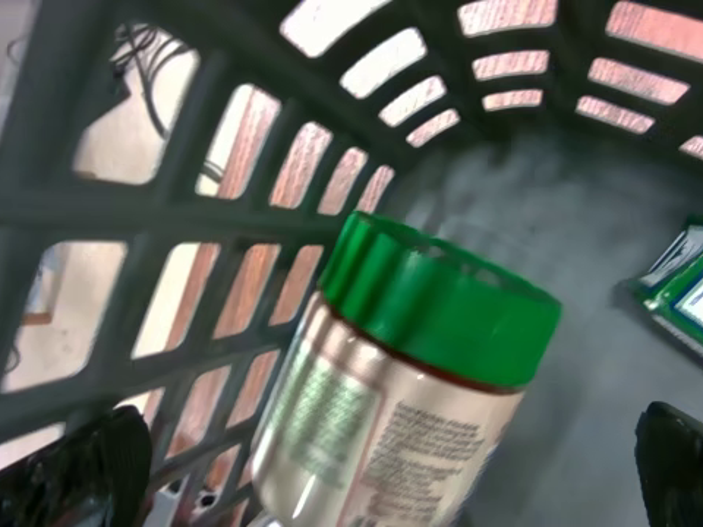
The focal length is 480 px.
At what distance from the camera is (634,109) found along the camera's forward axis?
4.55 inches

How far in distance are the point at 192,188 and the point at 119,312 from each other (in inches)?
0.99

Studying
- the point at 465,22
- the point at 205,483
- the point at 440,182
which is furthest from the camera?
the point at 440,182

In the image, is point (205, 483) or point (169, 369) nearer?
point (169, 369)

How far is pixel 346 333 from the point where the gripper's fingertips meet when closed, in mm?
28

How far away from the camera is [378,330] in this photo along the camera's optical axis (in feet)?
0.359

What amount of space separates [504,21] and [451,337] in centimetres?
6.9

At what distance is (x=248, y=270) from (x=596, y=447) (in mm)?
130

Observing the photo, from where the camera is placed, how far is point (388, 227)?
0.126 meters

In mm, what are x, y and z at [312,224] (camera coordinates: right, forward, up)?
(-10, 129, 10)

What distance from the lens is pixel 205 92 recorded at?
0.078 m

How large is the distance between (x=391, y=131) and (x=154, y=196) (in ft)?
0.238

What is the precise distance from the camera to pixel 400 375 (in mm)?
108

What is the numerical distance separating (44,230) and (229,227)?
1.46 inches

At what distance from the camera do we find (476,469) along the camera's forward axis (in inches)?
4.74

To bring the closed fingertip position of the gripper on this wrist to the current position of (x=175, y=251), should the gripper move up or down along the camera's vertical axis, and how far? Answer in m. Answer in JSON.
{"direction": "up", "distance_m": 0.036}

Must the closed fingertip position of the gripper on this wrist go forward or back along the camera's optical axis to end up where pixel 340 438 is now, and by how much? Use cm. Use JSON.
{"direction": "forward", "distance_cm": 1.9}

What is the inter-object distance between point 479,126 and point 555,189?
0.112 feet

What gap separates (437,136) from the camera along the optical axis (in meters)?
0.152

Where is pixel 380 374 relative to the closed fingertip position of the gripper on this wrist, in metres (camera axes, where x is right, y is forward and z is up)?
(-0.001, 0.015, 0.008)

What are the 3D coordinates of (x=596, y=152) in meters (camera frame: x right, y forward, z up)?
(0.080, 0.148, 0.036)

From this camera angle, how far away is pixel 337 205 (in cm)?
13.5

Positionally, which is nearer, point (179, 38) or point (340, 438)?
point (179, 38)

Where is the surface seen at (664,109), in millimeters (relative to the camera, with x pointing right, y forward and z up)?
(76, 109, 38)

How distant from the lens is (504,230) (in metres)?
0.163

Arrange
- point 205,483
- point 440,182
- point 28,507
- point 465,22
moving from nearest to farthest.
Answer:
1. point 28,507
2. point 465,22
3. point 205,483
4. point 440,182
